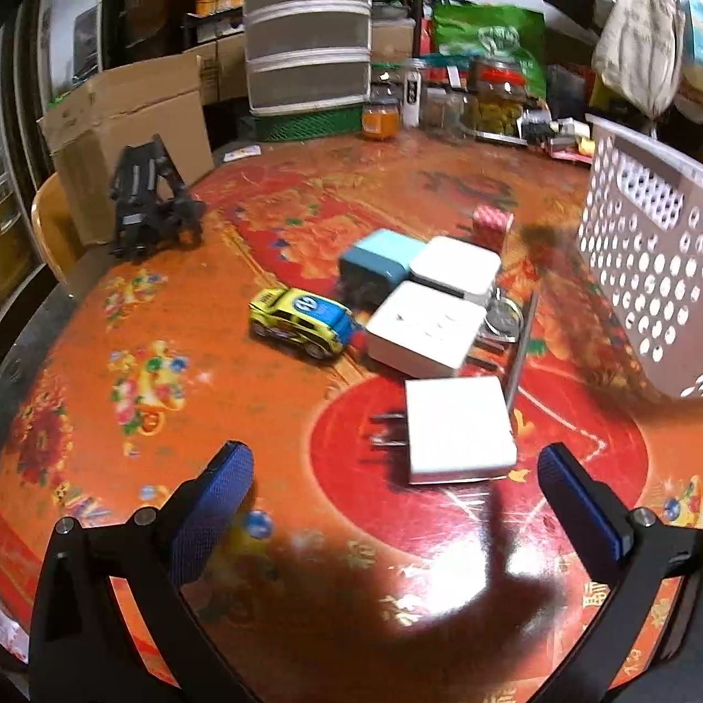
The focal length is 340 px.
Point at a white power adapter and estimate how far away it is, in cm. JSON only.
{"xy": [425, 330], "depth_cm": 16.2}
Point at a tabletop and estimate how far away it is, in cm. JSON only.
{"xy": [148, 308], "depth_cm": 21.0}
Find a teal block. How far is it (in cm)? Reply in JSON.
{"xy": [375, 264], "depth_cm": 19.2}
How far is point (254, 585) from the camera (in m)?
0.104
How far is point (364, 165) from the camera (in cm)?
40.5
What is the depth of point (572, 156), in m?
0.492
